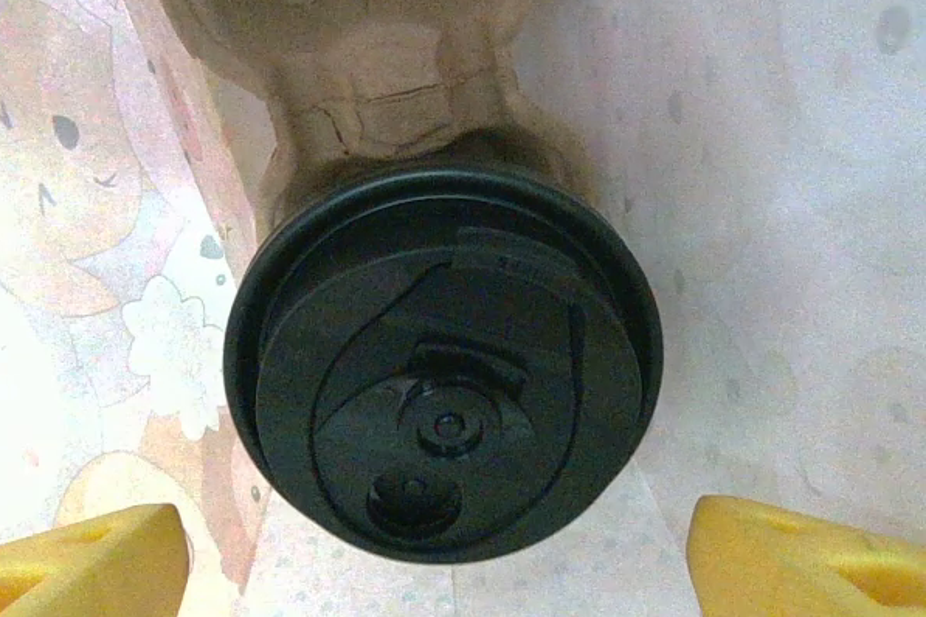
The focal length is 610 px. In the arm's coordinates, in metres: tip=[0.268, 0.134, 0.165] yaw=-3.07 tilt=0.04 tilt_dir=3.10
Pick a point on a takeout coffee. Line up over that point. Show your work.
Takeout coffee: pixel (445, 394)
Where the gripper would land: (432, 436)
Gap right in the image ≈ 0.002 m
Gap up in the image ≈ 0.010 m
Image right, in the arm's axes = (cos(yaw), sin(yaw)) = (cos(-3.07), sin(-3.07)) = (-0.997, -0.072)
Image up, in the arm's axes = (-sin(yaw), cos(yaw)) = (0.072, -0.997)
Move = gap right × image right + gap up × image up = 0.002 × (-0.997, -0.072) + 0.010 × (0.072, -0.997) = (-0.001, -0.010) m
New position = tip + move = (0.268, 0.134) + (-0.001, -0.010) = (0.267, 0.124) m
Length of the move = √((-0.001)² + (-0.010)²) = 0.010 m
Lined up before the move (within 0.02 m)? 0.010 < 0.02, so yes
